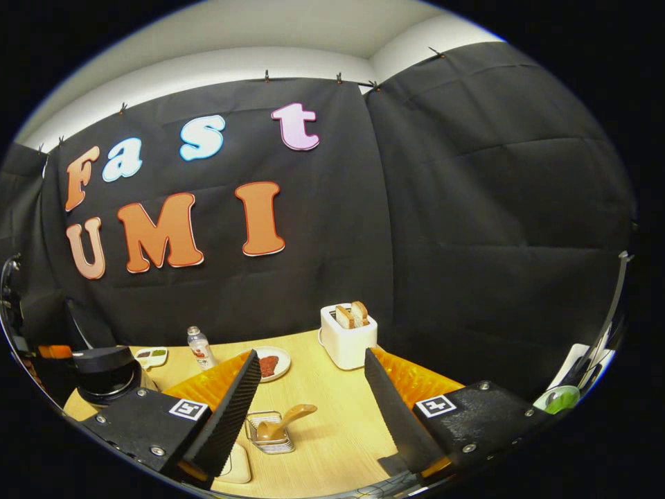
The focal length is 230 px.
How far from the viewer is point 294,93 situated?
2.521 feet

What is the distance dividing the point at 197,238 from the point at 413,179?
87.4 cm

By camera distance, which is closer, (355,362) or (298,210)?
(355,362)

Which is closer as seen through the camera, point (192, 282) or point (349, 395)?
point (349, 395)

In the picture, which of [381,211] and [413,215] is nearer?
[413,215]

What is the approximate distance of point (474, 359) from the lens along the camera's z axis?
591mm

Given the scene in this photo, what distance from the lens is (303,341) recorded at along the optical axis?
2.503 ft

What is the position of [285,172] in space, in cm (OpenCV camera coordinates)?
(-17.5, -34.2, 80.3)

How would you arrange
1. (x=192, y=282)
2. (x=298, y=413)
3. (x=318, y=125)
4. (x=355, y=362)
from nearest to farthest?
1. (x=298, y=413)
2. (x=355, y=362)
3. (x=192, y=282)
4. (x=318, y=125)

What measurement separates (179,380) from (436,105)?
144.2cm

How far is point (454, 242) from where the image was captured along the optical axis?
693mm

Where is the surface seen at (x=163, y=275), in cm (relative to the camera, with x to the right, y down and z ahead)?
(-65.1, 11.2, 67.5)

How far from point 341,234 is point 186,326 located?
0.789 m

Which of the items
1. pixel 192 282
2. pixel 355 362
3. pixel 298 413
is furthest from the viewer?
pixel 192 282

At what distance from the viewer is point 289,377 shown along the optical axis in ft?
1.776

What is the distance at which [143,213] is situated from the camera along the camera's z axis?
0.613 metres

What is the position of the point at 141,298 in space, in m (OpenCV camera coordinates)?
(-0.783, 0.228, 0.643)

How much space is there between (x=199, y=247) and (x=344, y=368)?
2.253 feet

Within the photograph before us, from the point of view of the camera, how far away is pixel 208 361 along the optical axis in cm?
52.2

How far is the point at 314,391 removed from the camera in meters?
0.470

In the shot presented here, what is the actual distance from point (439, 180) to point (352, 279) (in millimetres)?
579

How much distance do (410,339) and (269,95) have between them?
1389 millimetres

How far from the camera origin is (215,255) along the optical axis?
747mm
